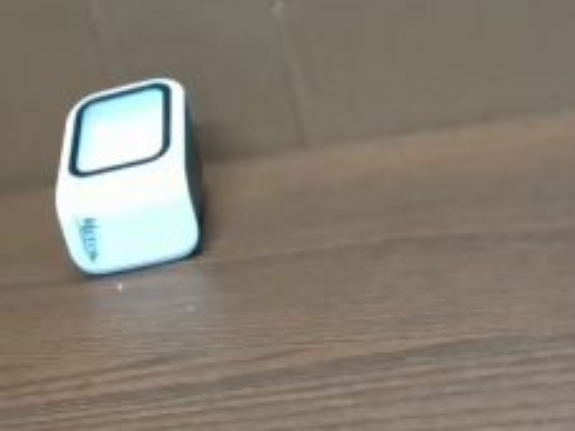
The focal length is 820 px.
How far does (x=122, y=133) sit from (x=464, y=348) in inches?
10.85

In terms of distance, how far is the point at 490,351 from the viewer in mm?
394

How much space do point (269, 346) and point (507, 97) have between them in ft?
0.94

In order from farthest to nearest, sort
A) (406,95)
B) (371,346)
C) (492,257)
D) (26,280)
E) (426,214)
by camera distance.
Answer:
(406,95) > (26,280) > (426,214) > (492,257) > (371,346)

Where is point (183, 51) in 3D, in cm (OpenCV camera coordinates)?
(-8.2, -12.8, 63.6)

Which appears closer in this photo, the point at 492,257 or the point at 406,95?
the point at 492,257

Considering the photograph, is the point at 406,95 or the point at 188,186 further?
the point at 406,95

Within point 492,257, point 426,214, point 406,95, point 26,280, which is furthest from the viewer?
point 406,95

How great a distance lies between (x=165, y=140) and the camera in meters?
0.54

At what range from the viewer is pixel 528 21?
579 millimetres

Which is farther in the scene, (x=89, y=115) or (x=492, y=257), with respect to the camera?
(x=89, y=115)

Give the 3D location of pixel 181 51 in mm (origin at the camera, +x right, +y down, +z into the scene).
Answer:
(-84, -128, 636)

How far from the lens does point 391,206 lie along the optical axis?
537 mm

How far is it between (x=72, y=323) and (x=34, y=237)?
15.0cm

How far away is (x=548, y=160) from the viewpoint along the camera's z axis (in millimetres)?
544

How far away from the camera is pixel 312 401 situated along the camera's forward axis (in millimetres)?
389

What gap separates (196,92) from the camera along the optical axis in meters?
0.65

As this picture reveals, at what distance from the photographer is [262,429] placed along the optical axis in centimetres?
37.8

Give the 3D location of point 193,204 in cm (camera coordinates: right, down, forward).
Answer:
(-6.2, -0.8, 53.2)

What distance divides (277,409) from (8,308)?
0.23 meters

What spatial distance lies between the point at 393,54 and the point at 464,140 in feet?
0.26

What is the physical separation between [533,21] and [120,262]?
1.062 ft

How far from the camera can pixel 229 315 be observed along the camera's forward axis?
0.47 m
